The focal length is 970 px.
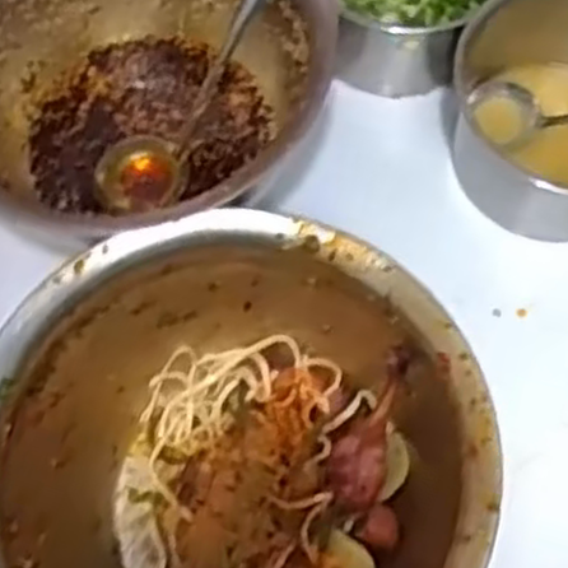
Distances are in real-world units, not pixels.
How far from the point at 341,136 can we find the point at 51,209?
0.752 feet

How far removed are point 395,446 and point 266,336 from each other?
117 millimetres

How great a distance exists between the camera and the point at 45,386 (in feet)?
1.996

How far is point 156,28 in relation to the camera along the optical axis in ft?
2.593

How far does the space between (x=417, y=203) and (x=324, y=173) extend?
7.6cm

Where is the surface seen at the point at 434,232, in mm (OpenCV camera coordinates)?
(116, -40, 738)

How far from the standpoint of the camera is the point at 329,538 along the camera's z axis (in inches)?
24.69

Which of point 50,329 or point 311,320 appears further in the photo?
point 311,320

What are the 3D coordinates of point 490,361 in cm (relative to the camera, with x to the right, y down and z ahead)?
(15.0, 5.5, 69.9)

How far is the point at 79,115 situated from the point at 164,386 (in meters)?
0.237

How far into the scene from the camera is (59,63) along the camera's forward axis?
77.6cm

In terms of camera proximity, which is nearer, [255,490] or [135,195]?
[255,490]

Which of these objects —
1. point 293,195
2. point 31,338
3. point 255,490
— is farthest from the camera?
point 293,195

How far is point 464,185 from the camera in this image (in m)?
0.741

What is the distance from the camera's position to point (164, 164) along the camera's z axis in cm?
74.4

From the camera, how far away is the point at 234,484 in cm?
63.3

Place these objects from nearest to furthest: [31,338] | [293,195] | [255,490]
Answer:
1. [31,338]
2. [255,490]
3. [293,195]

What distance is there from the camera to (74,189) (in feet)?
2.417

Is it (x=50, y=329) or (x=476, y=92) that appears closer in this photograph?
(x=50, y=329)

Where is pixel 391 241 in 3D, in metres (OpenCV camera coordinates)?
(0.082, -0.033, 0.731)

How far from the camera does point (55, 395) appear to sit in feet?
2.022

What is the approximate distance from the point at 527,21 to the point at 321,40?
19.7 cm

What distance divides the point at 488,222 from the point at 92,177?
30.2 cm
